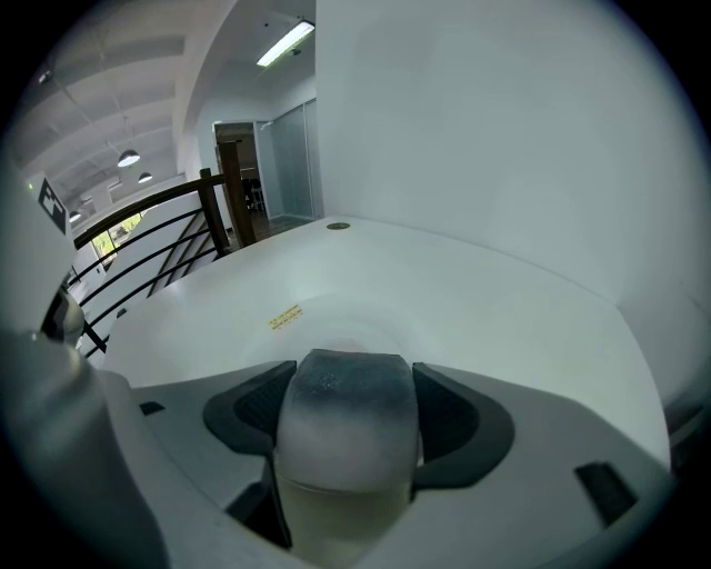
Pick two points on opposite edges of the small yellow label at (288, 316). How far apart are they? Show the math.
Actual size ≈ 3.9 cm
Edges: (271, 327), (301, 308)
Size in the image = √((301 − 271)² + (327 − 308)²) = 36 px
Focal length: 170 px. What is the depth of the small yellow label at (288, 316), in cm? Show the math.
Distance from the camera = focal length × actual size ÷ size in the image = 170 × 3.9 ÷ 36 = 18.4 cm
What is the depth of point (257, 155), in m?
3.220
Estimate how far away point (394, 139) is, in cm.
33.0
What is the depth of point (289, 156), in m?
3.327
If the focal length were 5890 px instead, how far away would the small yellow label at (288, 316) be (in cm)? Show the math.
Distance from the camera = focal length × actual size ÷ size in the image = 5890 × 3.9 ÷ 36 = 638.1 cm
